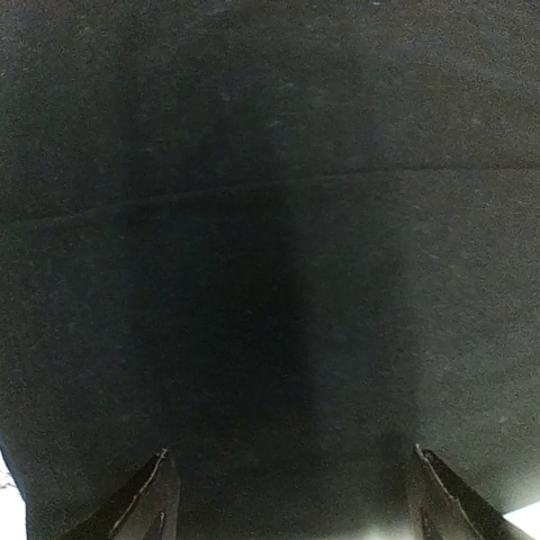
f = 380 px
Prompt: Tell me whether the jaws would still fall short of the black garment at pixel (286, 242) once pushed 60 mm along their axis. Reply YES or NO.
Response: NO

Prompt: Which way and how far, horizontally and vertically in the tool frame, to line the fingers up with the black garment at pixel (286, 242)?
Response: 2 mm to the left; 50 mm up

